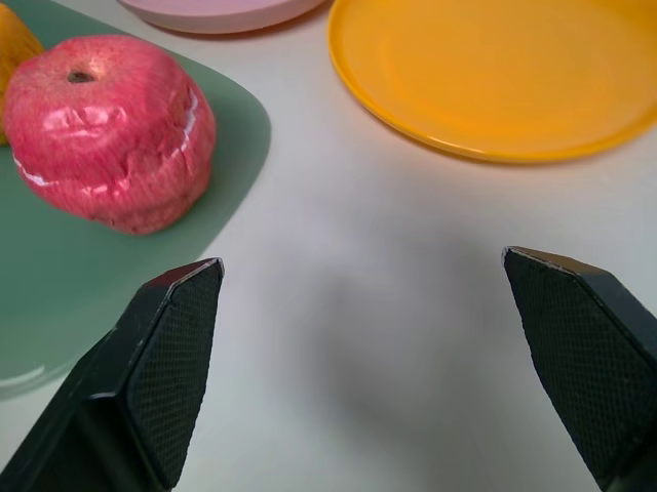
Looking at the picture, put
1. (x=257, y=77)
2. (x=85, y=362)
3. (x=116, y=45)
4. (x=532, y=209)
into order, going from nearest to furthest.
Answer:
1. (x=85, y=362)
2. (x=116, y=45)
3. (x=532, y=209)
4. (x=257, y=77)

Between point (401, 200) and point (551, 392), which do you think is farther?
point (401, 200)

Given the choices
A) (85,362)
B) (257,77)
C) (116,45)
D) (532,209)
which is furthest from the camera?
(257,77)

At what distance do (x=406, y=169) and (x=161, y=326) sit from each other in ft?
0.544

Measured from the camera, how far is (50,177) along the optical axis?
0.468 ft

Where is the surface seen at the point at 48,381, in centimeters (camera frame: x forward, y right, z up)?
(16.0, -11.0, -5.5)

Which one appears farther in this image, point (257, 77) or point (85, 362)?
point (257, 77)

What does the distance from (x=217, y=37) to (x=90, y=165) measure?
166mm

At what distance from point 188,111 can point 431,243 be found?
0.385ft

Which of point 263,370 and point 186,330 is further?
point 263,370

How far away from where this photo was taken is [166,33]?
0.874 feet

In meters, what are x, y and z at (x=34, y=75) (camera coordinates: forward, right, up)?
(0.141, -0.102, 0.060)

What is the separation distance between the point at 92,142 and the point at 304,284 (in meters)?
0.096

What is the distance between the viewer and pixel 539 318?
0.086m

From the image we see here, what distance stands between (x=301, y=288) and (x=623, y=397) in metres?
0.127

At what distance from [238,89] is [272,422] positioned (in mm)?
186

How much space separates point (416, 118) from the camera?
215 millimetres

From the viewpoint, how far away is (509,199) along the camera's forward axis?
19.6cm

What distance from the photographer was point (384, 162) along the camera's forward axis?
21.0 cm

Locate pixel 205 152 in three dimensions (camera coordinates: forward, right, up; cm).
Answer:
(16.2, -4.7, 3.8)

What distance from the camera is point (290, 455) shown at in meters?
0.145

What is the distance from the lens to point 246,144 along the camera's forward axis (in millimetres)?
219

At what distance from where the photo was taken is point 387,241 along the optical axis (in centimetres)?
18.7
